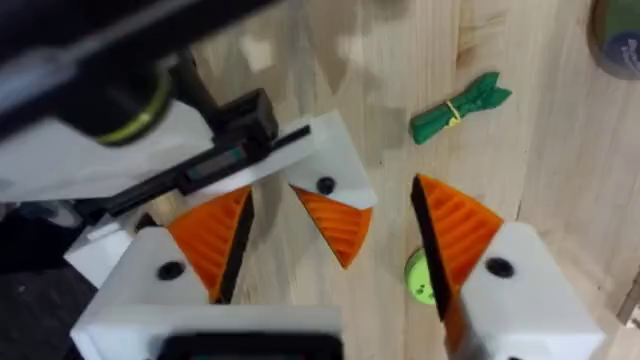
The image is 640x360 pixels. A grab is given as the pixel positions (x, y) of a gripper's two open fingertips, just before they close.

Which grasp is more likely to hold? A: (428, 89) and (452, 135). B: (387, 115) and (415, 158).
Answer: A

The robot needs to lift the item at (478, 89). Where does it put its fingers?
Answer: [[446, 89], [457, 125]]

